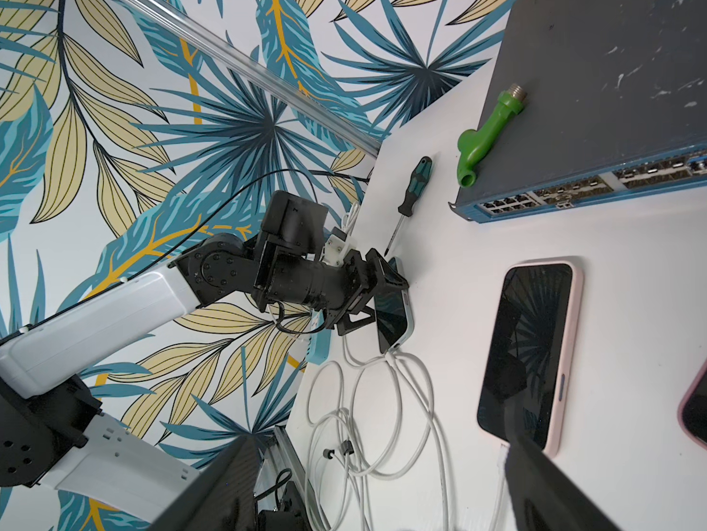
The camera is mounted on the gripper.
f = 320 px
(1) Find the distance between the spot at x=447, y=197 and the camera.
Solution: Around 0.482 metres.
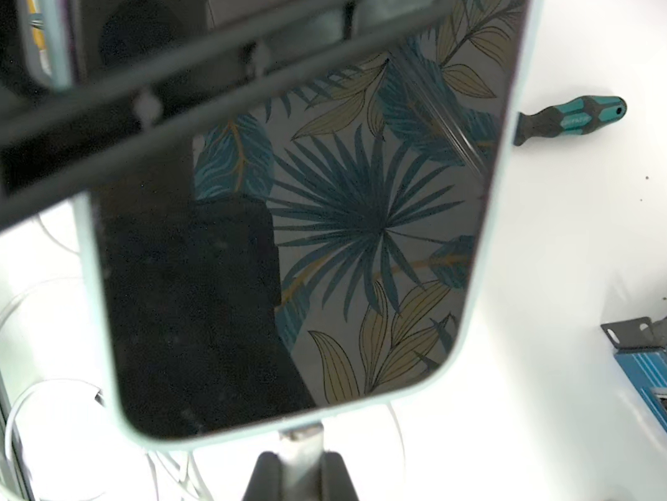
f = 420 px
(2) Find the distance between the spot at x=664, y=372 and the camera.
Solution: Around 0.310 metres.
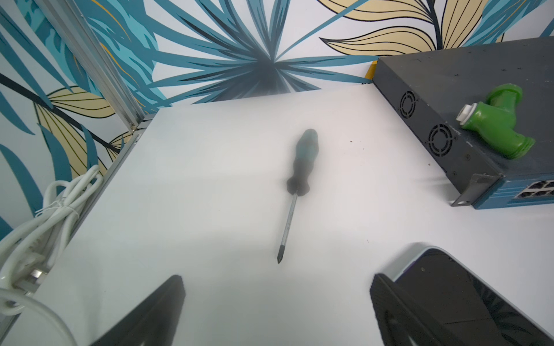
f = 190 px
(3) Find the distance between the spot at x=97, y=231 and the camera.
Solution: Around 0.225 metres.
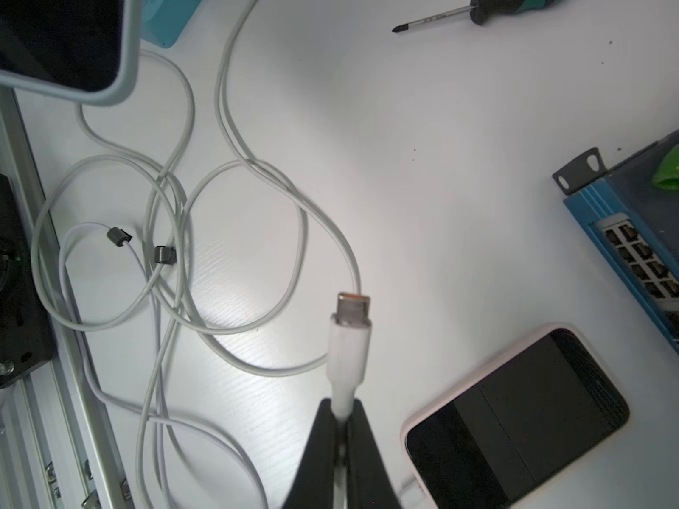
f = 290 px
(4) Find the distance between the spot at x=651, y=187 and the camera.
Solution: Around 0.189 metres.
